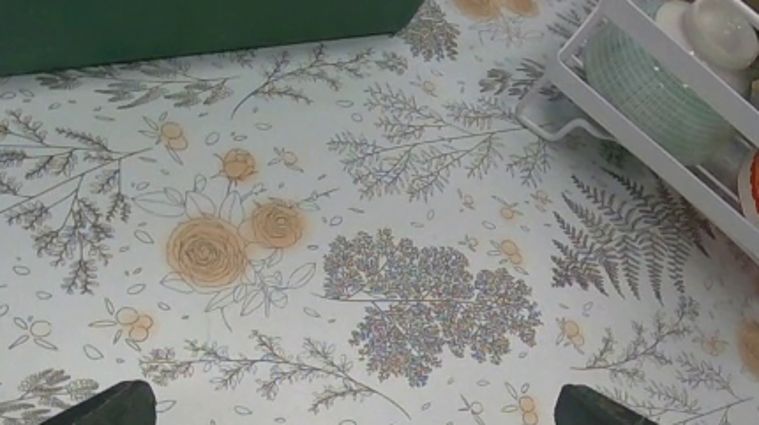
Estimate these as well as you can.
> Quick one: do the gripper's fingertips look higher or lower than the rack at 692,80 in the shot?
lower
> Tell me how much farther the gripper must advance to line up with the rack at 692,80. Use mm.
270
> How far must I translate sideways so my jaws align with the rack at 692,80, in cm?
18.8 to the right
